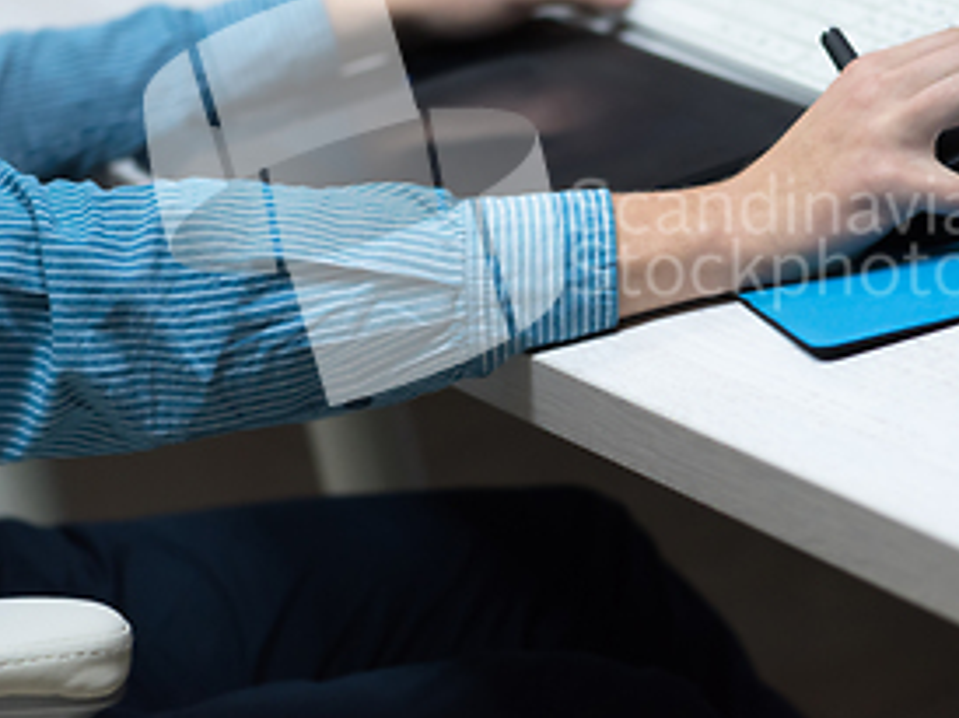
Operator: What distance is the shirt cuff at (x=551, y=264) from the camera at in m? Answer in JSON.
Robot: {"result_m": 1.4}
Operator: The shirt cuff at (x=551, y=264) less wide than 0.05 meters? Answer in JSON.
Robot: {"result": false}
